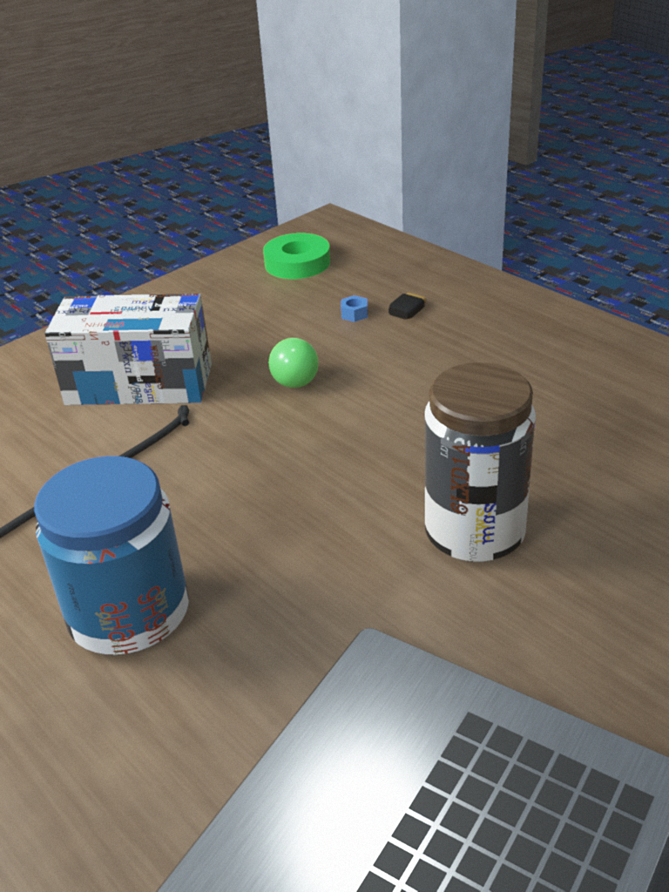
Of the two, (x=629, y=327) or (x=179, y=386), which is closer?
(x=179, y=386)

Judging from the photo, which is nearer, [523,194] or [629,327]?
[629,327]

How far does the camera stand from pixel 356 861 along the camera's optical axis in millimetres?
509

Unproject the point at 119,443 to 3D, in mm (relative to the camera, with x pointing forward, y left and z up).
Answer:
(828, 182, 2)

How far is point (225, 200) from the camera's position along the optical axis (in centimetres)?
297.0

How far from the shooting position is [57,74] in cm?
306.3

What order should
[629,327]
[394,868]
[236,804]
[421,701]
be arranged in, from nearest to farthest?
1. [394,868]
2. [236,804]
3. [421,701]
4. [629,327]

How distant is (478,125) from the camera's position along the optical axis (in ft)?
6.896

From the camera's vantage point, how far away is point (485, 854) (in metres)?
0.506

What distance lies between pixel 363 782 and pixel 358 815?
20 mm

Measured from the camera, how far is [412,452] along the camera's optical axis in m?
0.797

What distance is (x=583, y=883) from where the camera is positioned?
491 millimetres

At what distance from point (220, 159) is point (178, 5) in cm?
49.3

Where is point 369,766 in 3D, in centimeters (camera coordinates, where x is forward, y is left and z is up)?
(55.3, -2.0, -18.1)

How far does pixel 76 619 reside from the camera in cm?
62.5

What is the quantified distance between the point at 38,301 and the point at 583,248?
143.4cm

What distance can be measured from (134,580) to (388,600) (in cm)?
17.5
